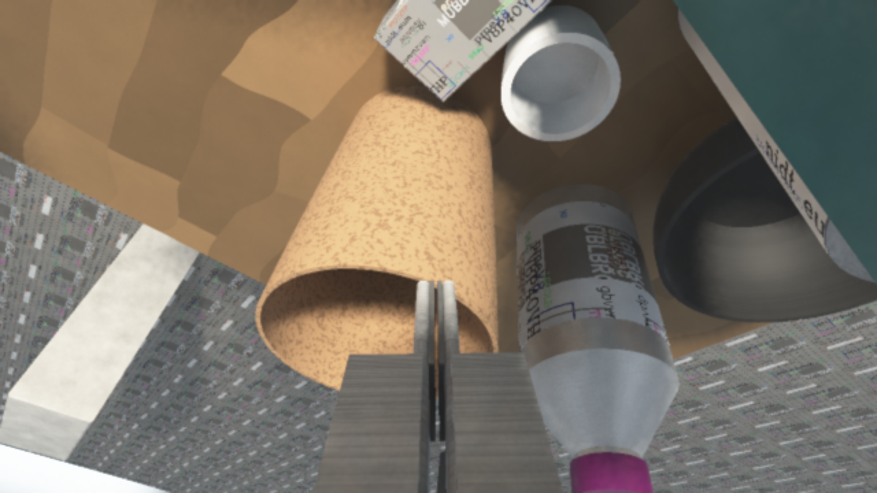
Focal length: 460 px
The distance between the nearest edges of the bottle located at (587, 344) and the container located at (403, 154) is 0.027 m.
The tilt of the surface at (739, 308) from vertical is 4 degrees.
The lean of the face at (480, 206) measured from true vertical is 3 degrees.
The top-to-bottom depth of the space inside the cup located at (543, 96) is 0.025 m.
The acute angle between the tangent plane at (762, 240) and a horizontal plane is 46 degrees.
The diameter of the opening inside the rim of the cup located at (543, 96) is 0.039 m.
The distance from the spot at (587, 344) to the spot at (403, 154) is 0.106 m.
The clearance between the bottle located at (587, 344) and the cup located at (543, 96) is 0.051 m.
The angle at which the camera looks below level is 44 degrees.
